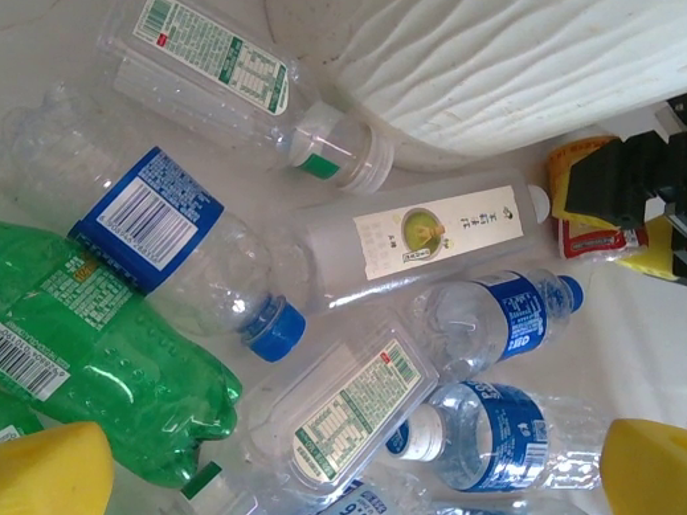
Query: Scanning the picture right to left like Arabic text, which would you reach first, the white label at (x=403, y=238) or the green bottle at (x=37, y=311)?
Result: the white label
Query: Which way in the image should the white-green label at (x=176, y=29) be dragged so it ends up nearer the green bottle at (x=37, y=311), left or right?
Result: left
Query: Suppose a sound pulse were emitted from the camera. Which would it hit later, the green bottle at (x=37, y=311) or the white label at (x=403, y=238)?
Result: the white label
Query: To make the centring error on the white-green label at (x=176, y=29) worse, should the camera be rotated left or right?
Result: right
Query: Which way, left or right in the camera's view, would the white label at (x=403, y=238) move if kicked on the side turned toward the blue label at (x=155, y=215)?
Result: right
